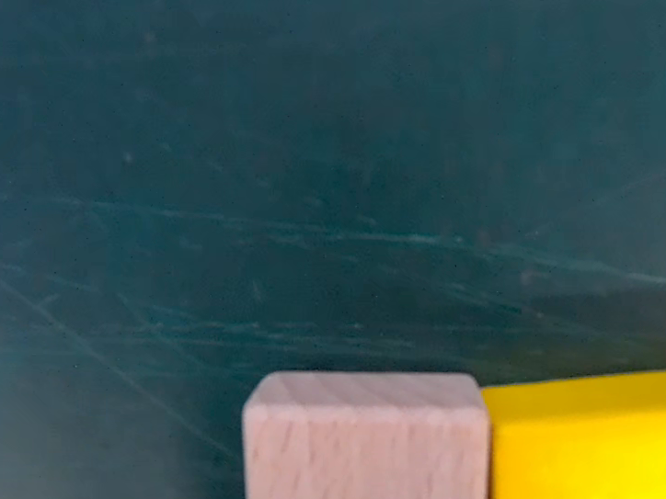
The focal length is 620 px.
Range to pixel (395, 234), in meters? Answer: That's 0.082 m.
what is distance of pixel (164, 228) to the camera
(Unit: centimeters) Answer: I'd estimate 8.3 cm.
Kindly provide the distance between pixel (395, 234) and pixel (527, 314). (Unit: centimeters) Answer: Looks like 2.1 cm.
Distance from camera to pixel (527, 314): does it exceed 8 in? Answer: no
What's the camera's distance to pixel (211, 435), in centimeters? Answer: I'd estimate 8.7 cm.
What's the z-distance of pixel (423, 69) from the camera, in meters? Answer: It's 0.078 m away.
